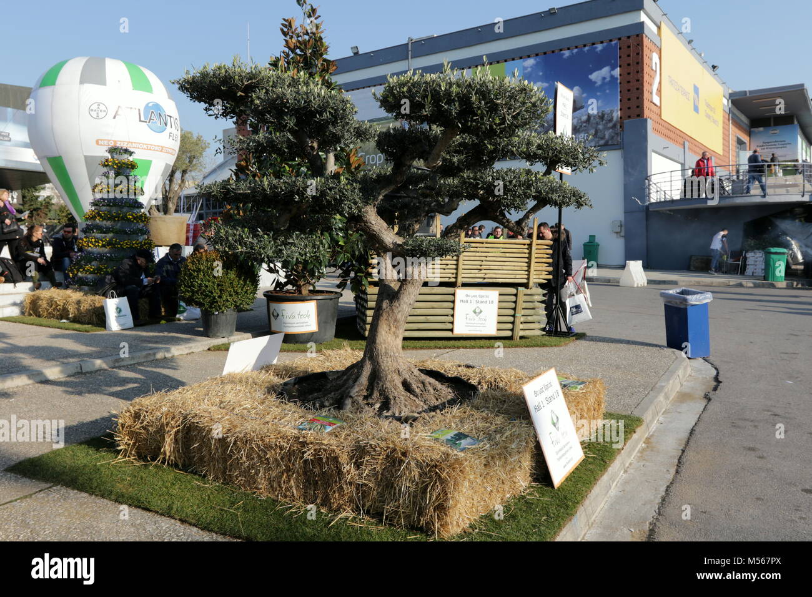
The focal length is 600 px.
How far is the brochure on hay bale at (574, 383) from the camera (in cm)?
532.0
